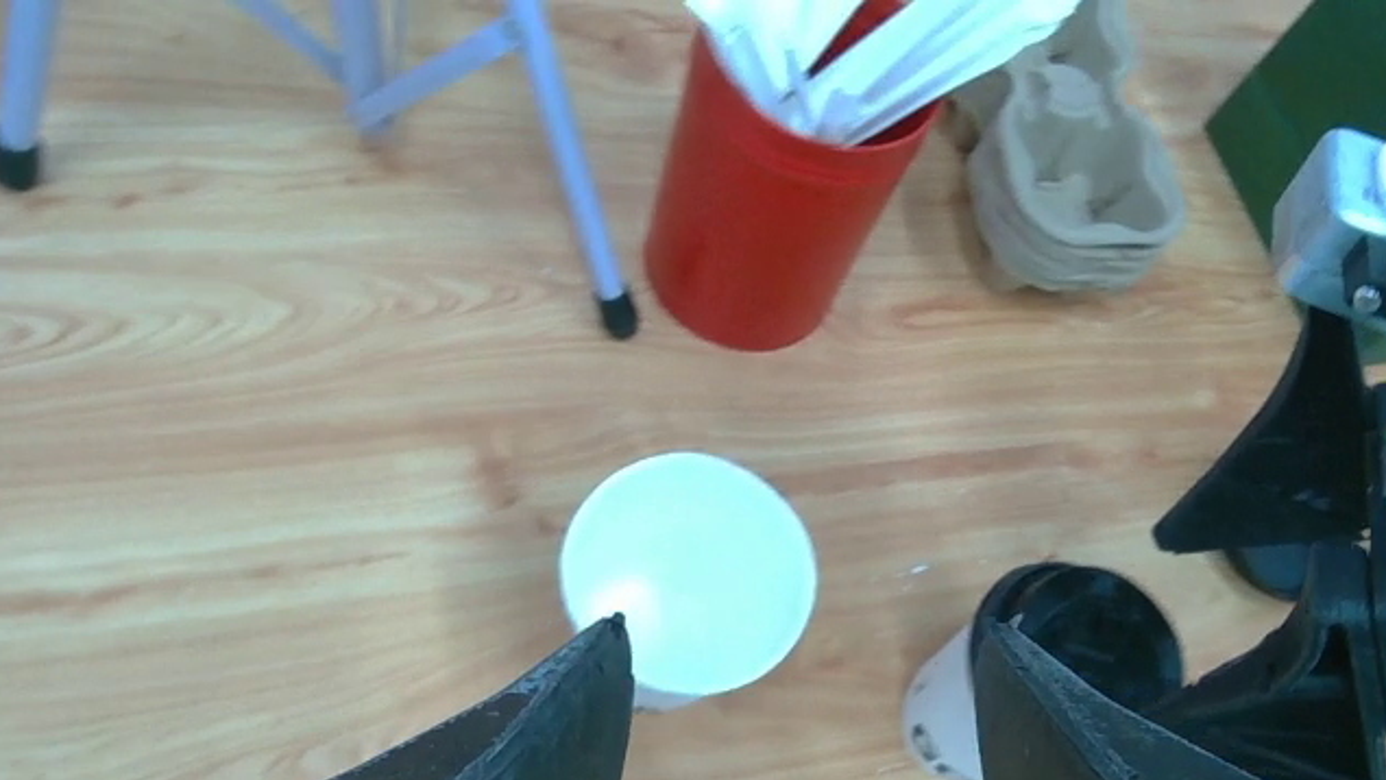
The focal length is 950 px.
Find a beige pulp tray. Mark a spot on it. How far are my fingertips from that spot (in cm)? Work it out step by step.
Where the fingertips would meet: pixel (803, 642), depth ≈ 14.9 cm
Beige pulp tray: pixel (1075, 175), depth ≈ 55.7 cm
Forward = object depth - fingertip depth = 55.7 - 14.9 = 40.8 cm
Right of the fingertips ≈ 15.7 cm
Down from the fingertips ≈ -22.9 cm
Distance = sqrt(forward^2 + right^2 + down^2) = sqrt(40.8^2 + 15.7^2 + (-22.9)^2) = 49.4 cm
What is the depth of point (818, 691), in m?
0.444
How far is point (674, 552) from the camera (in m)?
0.366
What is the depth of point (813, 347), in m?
0.513
